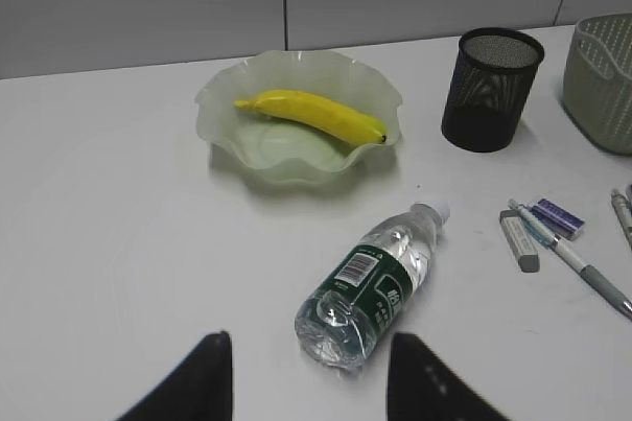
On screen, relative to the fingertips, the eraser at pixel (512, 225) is higher.
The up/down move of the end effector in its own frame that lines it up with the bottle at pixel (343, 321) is 10.8 cm down.
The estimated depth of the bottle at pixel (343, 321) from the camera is 35.0 cm.
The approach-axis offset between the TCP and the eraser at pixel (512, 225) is 34.4 cm.
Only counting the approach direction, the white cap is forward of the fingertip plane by 32.9 cm.
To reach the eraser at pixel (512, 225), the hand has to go right.
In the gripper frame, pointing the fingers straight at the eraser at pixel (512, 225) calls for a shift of 19.0 cm right and 8.9 cm down.
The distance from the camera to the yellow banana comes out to 53.0 cm.
